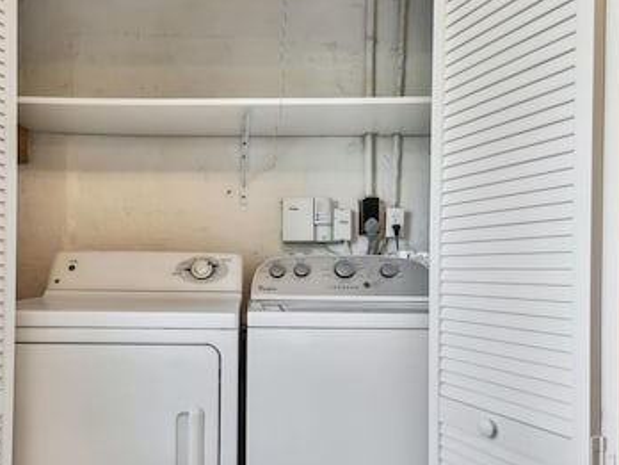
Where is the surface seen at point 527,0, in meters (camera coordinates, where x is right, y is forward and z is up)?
(0.43, 1.30, 0.46)

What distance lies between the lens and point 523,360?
1.25 metres

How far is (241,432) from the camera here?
1.60 m

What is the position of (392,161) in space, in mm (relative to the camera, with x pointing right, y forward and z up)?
(284, 2189, 246)

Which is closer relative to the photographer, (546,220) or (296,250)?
(546,220)

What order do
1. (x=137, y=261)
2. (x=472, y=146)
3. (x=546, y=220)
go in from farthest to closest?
1. (x=137, y=261)
2. (x=472, y=146)
3. (x=546, y=220)

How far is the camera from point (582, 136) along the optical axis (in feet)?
3.74

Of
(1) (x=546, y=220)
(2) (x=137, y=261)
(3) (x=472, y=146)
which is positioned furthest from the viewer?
(2) (x=137, y=261)

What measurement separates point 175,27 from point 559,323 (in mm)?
1631

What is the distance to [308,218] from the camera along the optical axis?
6.92ft

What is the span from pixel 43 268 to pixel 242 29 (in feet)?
3.61

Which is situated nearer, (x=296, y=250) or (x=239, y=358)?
(x=239, y=358)

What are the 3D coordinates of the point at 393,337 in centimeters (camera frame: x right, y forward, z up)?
(21, 156, -27)

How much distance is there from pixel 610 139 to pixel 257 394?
957 mm

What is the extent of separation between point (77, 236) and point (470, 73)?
1.39 metres

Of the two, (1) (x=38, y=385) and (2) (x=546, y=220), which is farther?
(1) (x=38, y=385)

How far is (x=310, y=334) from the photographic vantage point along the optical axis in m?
1.54

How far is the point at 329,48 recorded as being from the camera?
2205 mm

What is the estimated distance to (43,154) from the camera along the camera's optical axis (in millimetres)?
2073

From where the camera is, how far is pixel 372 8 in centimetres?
220

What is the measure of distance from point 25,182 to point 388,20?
4.61 feet

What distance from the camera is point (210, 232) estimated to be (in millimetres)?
2122

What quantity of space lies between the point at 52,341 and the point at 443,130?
1.11 metres
